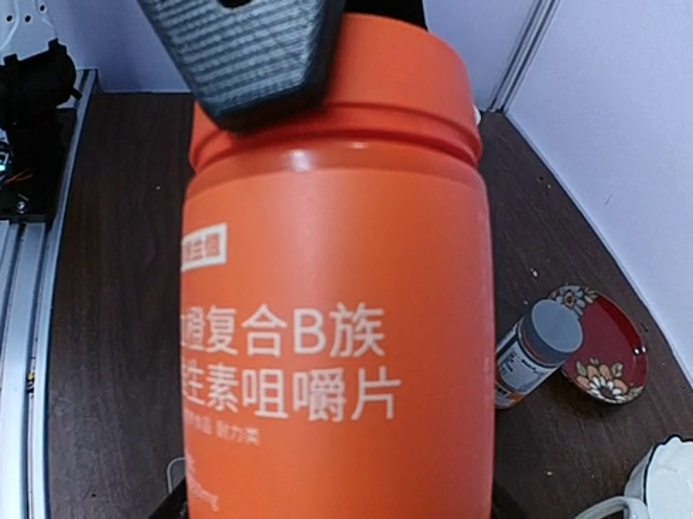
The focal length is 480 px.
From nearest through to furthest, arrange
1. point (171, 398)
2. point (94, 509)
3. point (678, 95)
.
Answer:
1. point (94, 509)
2. point (171, 398)
3. point (678, 95)

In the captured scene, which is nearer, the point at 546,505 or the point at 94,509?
the point at 94,509

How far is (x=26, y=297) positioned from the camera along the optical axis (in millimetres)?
363

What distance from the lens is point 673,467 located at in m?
0.389

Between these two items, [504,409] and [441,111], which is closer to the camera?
[441,111]

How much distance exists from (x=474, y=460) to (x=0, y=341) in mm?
411

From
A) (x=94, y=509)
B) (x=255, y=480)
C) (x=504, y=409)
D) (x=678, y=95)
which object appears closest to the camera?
(x=255, y=480)

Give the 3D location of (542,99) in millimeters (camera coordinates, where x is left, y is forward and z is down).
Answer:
(-350, 773, -280)

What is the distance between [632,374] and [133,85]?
2.576 feet

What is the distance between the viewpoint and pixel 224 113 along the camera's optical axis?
0.056m

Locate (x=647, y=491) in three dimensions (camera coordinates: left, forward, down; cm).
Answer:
(-29.6, 37.1, 23.0)

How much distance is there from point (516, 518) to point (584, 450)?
1.376 ft

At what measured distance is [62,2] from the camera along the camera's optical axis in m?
0.513

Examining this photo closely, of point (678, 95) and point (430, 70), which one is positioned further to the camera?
point (678, 95)

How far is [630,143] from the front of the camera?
2.018ft

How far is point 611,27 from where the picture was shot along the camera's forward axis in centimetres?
61.0

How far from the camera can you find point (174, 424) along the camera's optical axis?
1.108 feet

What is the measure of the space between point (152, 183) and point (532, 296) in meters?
0.451

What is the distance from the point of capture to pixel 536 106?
78.8cm

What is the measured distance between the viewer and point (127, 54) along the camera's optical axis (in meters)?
0.610

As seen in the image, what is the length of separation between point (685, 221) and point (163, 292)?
643 millimetres

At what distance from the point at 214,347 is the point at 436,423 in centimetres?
3.1

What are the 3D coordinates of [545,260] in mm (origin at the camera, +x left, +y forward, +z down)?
(-255, 581, 3)
